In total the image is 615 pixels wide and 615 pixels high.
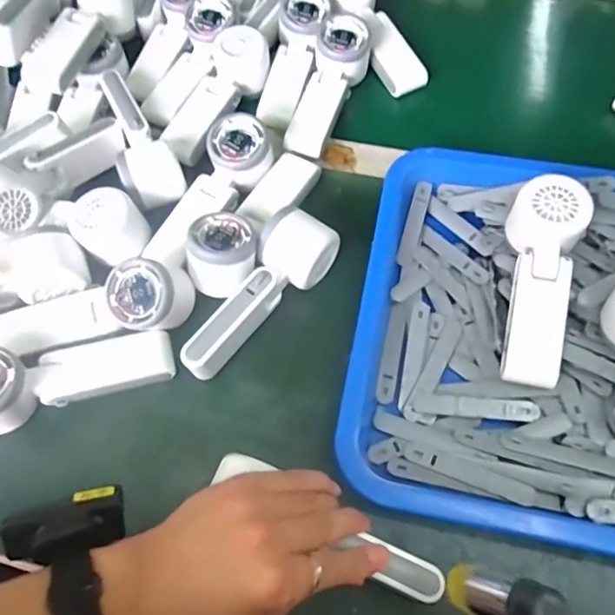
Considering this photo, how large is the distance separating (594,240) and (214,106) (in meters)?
0.390

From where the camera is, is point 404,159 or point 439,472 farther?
point 404,159

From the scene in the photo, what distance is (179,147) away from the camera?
537 mm

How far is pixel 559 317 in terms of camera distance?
41.1cm

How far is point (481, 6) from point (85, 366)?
3.065 ft

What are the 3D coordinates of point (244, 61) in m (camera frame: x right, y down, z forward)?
(-0.067, -0.263, 0.575)

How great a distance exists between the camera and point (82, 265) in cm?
47.0

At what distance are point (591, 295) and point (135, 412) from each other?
0.385m

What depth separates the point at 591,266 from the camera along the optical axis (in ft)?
1.502

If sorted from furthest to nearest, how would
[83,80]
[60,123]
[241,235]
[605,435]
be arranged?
[83,80] > [60,123] > [241,235] > [605,435]

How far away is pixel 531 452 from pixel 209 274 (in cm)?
28.6

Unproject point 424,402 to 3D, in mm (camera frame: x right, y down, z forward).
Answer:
(93, 76, 431)

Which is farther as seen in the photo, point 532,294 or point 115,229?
point 115,229

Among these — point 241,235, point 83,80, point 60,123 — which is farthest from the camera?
point 83,80

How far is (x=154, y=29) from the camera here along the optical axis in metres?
0.627

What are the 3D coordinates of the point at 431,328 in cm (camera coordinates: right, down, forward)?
(10.5, 1.8, 45.9)

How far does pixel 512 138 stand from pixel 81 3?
2.927ft

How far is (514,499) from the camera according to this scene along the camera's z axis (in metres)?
0.380

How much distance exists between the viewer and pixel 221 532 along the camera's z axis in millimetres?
307

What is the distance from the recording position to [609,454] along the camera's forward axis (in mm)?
391

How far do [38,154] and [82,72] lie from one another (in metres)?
0.127

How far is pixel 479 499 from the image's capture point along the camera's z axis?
38.3cm
